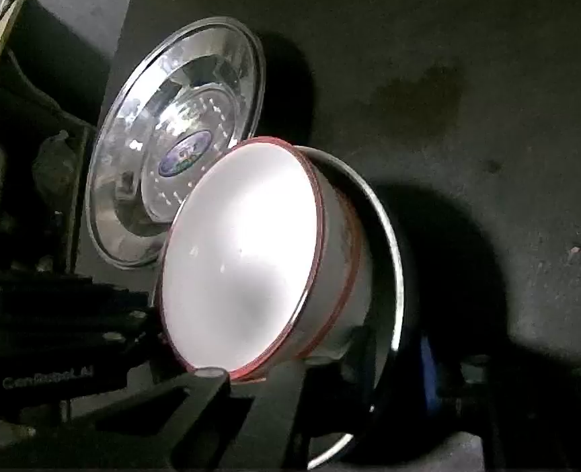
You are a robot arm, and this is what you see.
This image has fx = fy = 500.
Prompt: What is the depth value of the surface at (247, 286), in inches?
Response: 6in or so.

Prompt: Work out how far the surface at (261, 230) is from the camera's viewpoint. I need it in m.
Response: 0.16m, roughly.

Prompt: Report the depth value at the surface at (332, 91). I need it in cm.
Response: The surface at (332, 91) sits about 26cm away.

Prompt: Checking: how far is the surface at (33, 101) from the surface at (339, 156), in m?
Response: Best guess: 1.22m.

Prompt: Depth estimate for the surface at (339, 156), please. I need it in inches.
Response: Looks like 10in.

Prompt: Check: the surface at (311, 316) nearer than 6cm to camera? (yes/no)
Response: No

